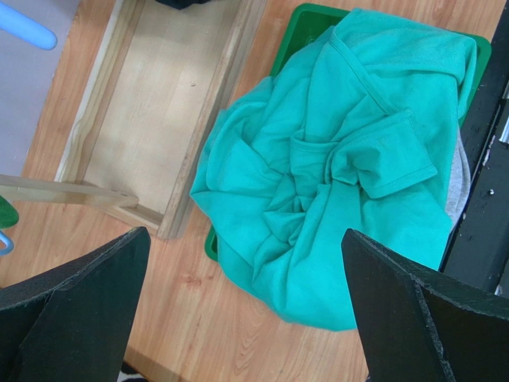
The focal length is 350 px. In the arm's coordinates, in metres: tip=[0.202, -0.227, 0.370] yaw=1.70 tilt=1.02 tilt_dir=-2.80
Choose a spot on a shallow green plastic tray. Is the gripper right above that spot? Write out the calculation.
Shallow green plastic tray: pixel (314, 17)
Spot straight below the gripper: (307, 236)
Error right in the image: about -0.009 m (as if seen from straight overhead; perspective puts the point's pixel right of the landing spot)
Error up in the image: about 0.297 m
Image right, in the arm's axes = (cos(yaw), sin(yaw)) = (cos(1.70), sin(1.70)) = (-0.129, 0.992)
Image up, in the arm's axes = (-sin(yaw), cos(yaw)) = (-0.992, -0.129)
Move = error right * image right + error up * image up = -0.009 * (-0.129, 0.992) + 0.297 * (-0.992, -0.129) = (-0.293, -0.047) m
Target = tip + move = (0.202, -0.227) + (-0.293, -0.047) = (-0.091, -0.274) m
Length of the move = sqrt((-0.293)^2 + (-0.047)^2) = 0.297 m
Lined up (within 0.02 m)? 0.297 >= 0.02, so no
